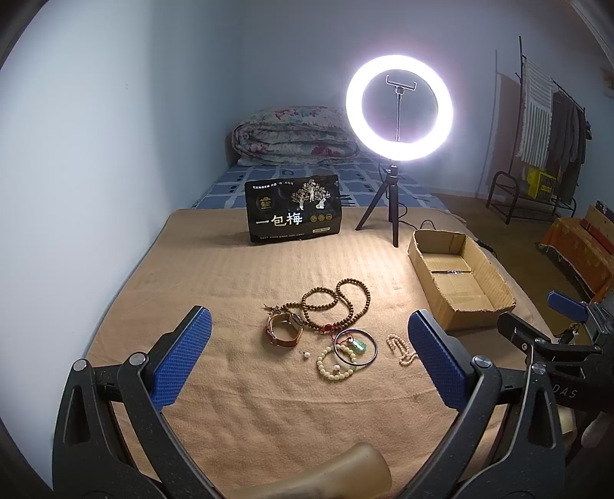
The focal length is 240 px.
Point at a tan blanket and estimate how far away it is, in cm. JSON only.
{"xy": [238, 383], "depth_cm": 28.5}
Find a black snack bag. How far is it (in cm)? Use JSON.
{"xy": [293, 209], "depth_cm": 57.8}
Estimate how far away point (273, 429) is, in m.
0.23
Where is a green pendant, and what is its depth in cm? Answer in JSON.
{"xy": [358, 345], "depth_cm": 34.3}
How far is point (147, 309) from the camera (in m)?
0.38
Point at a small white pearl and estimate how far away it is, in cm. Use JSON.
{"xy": [307, 354], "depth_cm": 32.8}
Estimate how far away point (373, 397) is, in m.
0.27
